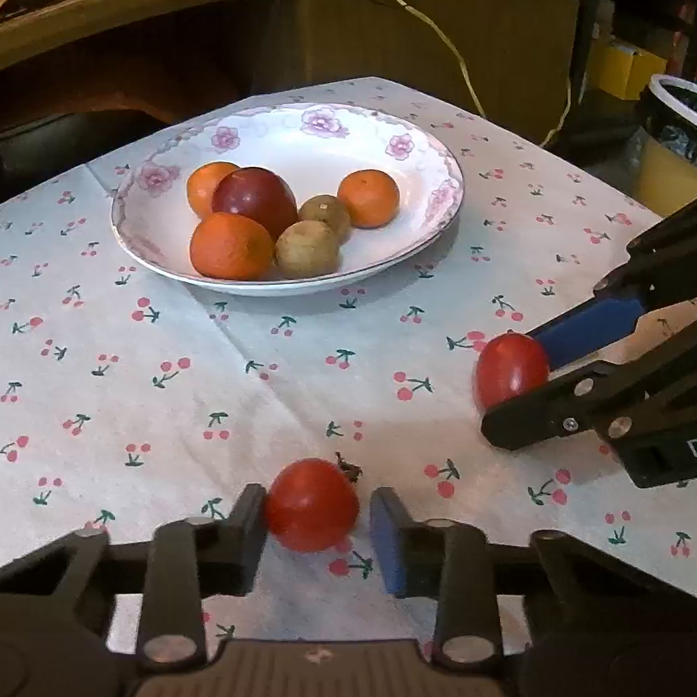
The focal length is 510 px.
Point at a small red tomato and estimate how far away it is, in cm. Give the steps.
Pixel: (312, 508)
Opposite edges: (280, 472), (341, 540)
Span in pixels = sqrt((341 - 280)**2 + (540 - 472)**2) = 91 px
Actual span ~ 2.7 cm
Depth = focal length * actual span / span in pixels = 510 * 2.7 / 91 = 15.1 cm
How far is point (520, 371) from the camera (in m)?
0.172
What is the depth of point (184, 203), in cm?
27.2
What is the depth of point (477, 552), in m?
0.088
